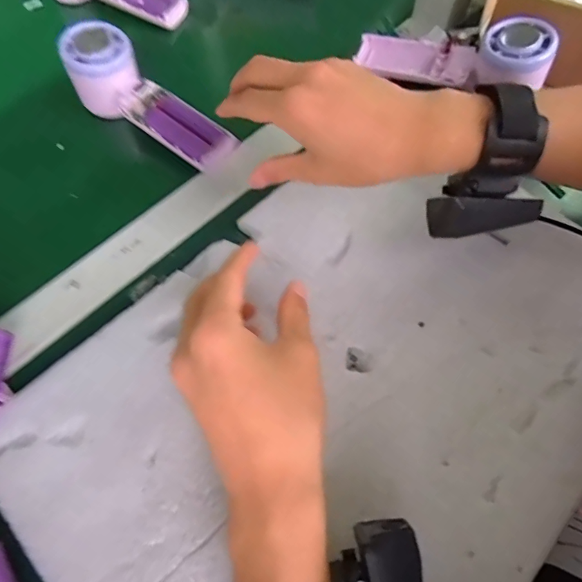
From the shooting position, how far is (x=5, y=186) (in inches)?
16.59

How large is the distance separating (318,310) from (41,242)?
0.308 m

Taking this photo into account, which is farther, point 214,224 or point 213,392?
point 214,224

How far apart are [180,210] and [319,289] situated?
131 mm

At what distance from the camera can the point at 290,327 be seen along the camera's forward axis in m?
0.231

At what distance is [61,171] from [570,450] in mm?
503

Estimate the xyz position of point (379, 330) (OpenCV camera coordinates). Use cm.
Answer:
(6.1, 2.7, 29.3)

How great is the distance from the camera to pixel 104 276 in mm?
320

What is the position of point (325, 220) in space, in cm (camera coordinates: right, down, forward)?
(2.7, -5.4, 32.4)

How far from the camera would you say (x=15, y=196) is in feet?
1.395

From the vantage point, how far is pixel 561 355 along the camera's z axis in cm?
27.9

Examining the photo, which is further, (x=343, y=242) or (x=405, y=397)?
(x=343, y=242)

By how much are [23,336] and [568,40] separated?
483 millimetres

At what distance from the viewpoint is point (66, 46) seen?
350 mm

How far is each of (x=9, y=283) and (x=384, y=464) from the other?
372 millimetres

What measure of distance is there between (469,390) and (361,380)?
0.069m

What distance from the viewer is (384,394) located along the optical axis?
0.900ft

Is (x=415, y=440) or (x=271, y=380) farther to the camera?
(x=415, y=440)

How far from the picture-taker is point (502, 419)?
0.863ft

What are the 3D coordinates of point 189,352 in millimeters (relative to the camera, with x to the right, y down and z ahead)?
(-49, 30, 205)

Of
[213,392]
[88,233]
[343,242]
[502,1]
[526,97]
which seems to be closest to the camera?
[213,392]

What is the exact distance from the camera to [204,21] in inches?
20.66

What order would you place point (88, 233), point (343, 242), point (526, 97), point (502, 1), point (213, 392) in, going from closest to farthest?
1. point (213, 392)
2. point (526, 97)
3. point (343, 242)
4. point (502, 1)
5. point (88, 233)
